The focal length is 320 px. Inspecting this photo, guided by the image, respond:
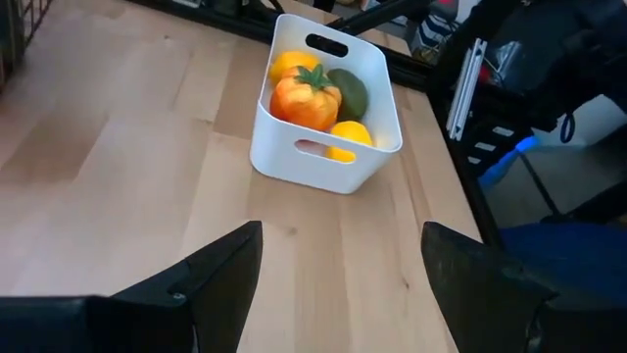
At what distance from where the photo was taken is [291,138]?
28.6 centimetres

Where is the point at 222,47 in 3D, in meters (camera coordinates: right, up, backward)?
(-0.128, 0.181, -0.431)

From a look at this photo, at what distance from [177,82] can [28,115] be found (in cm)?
13.8

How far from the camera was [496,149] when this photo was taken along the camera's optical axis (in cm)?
64.2

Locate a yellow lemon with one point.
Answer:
(348,132)

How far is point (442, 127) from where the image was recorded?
1.660 ft

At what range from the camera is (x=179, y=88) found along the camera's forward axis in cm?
35.7

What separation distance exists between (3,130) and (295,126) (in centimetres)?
24.2

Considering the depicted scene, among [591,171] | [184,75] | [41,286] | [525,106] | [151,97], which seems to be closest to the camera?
[41,286]

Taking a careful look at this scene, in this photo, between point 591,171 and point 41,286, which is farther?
point 591,171

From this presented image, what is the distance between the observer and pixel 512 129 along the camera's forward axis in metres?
0.614

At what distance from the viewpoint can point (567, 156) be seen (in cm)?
262.9

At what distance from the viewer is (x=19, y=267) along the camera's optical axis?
0.690ft

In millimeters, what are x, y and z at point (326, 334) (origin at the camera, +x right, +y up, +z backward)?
(8, -124, -253)

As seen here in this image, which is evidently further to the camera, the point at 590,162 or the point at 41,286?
the point at 590,162

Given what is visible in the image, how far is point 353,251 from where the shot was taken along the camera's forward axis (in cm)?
30.8

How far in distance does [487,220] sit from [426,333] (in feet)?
0.615

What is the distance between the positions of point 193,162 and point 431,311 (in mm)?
268

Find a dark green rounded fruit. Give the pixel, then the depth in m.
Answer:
(352, 93), 0.383 m

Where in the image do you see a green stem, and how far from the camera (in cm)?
[313,77], 34.1 cm
